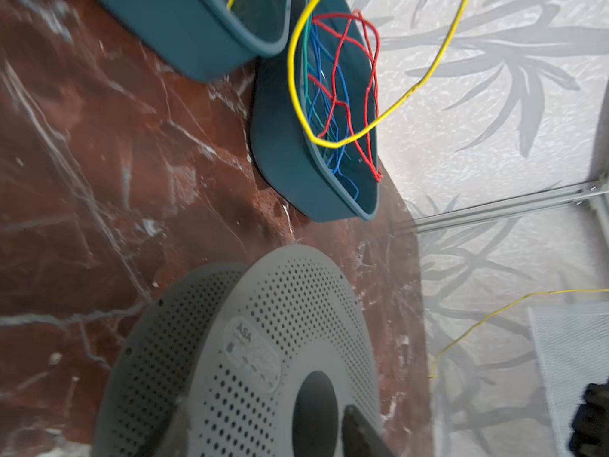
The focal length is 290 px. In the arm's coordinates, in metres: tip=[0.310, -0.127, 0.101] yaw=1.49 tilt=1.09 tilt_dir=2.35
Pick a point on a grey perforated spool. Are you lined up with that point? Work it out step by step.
Grey perforated spool: pixel (155, 362)
Going straight down, the gripper lands at: (207, 413)
Error right in the image: about 0.014 m, after correcting for the viewing angle (in raw pixels, the point is left of the landing spot)
Error up in the image: about 0.015 m
Image right, in the arm's axes = (cos(yaw), sin(yaw)) = (cos(1.49), sin(1.49)) = (0.081, 0.997)
Image up, in the arm's axes = (-sin(yaw), cos(yaw)) = (-0.997, 0.081)
Move = error right * image right + error up * image up = 0.014 * (0.081, 0.997) + 0.015 * (-0.997, 0.081) = (-0.014, 0.015) m
Goal = tip + move = (0.310, -0.127) + (-0.014, 0.015) = (0.296, -0.112) m
Length of the move = sqrt((-0.014)^2 + 0.015^2) = 0.021 m
Lined up (within 0.02 m)? 0.021 >= 0.02, so no
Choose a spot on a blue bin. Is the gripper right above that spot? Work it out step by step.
Blue bin: pixel (203, 38)
Going straight down, the gripper lands at: (207, 413)
Error right in the image: about 0.003 m
Error up in the image: about 0.190 m
Image right, in the arm's axes = (cos(yaw), sin(yaw)) = (cos(1.49), sin(1.49)) = (0.081, 0.997)
Image up, in the arm's axes = (-sin(yaw), cos(yaw)) = (-0.997, 0.081)
Move = error right * image right + error up * image up = 0.003 * (0.081, 0.997) + 0.190 * (-0.997, 0.081) = (-0.189, 0.018) m
Goal = tip + move = (0.310, -0.127) + (-0.189, 0.018) = (0.121, -0.109) m
Length of the move = sqrt((-0.189)^2 + 0.018^2) = 0.190 m
Lined up (within 0.02 m)? 0.190 >= 0.02, so no
